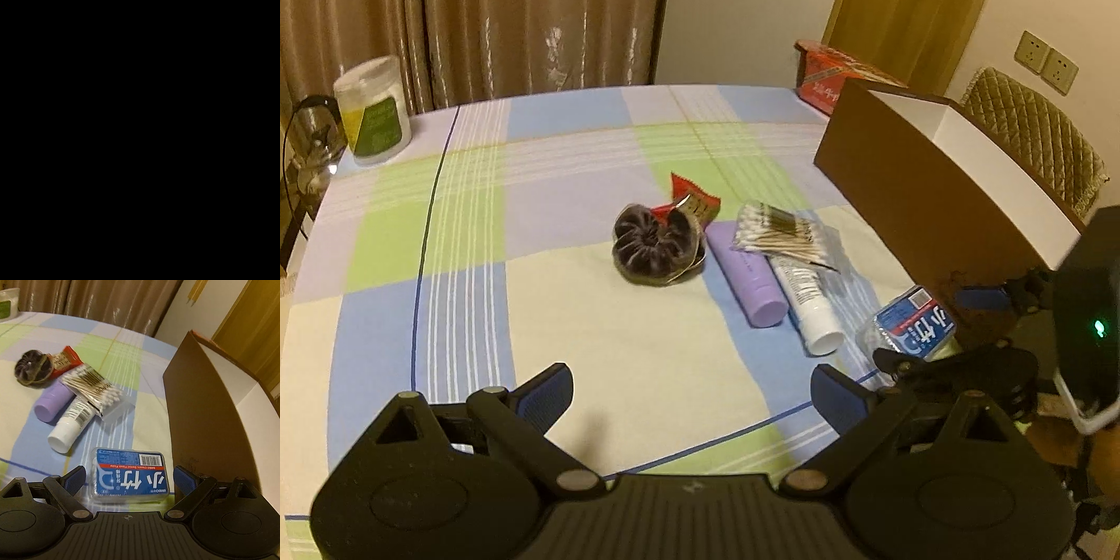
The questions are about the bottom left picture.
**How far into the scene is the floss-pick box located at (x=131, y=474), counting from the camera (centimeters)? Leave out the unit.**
15.4

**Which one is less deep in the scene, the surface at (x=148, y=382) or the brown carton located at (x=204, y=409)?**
brown carton located at (x=204, y=409)

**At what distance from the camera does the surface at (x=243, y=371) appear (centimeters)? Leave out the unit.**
31.5

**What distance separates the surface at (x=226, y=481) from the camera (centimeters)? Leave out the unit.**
11.8

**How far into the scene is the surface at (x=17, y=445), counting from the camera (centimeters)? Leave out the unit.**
14.6

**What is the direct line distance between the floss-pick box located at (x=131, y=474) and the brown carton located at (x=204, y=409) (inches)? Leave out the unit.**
4.3

